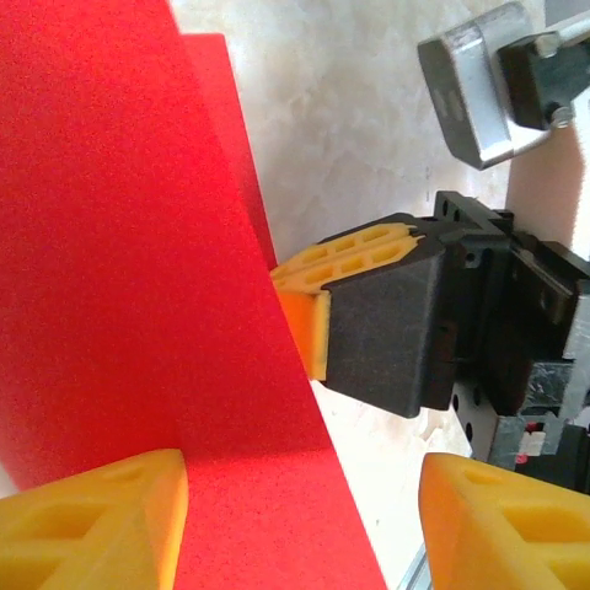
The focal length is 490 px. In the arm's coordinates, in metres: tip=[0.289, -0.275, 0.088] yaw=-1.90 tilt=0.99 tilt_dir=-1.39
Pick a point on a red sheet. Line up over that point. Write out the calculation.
Red sheet: pixel (74, 246)
Where the gripper would land: (257, 461)
Offset right in the image ≈ -0.032 m
Offset up in the image ≈ 0.044 m
Image right, in the arm's axes = (cos(yaw), sin(yaw)) = (cos(-1.90), sin(-1.90)) = (-0.323, -0.946)
Image up, in the arm's axes = (-sin(yaw), cos(yaw)) = (0.946, -0.323)
Move = offset right × image right + offset up × image up = -0.032 × (-0.323, -0.946) + 0.044 × (0.946, -0.323) = (0.052, 0.016) m
Target = tip + move = (0.289, -0.275) + (0.052, 0.016) = (0.341, -0.259) m
Distance to move = √(0.052² + 0.016²) = 0.054 m
Lined up already (within 0.02 m)? 0.054 ≥ 0.02, so no
